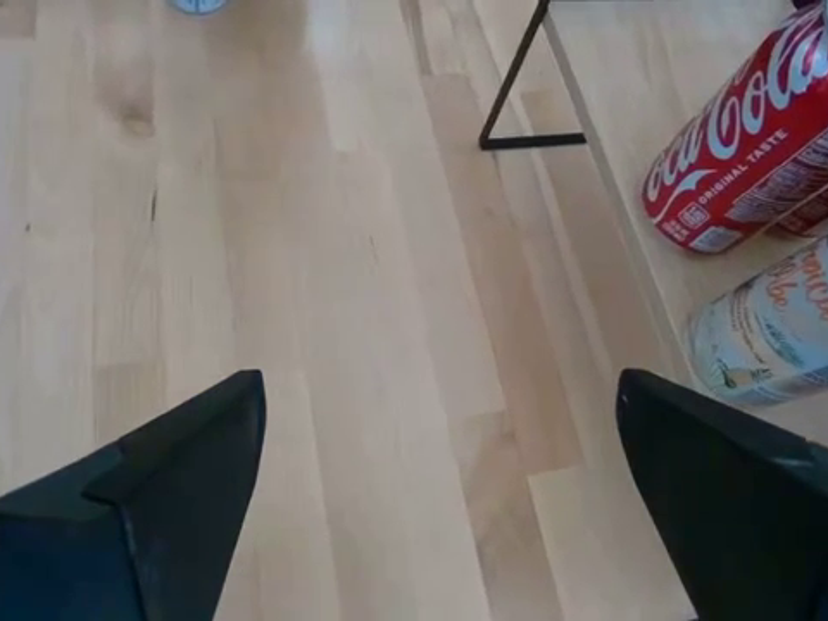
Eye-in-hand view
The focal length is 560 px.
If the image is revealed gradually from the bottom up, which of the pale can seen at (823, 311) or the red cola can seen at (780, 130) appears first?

the pale can

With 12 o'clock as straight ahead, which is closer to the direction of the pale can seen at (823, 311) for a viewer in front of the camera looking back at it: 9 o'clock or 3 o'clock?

9 o'clock

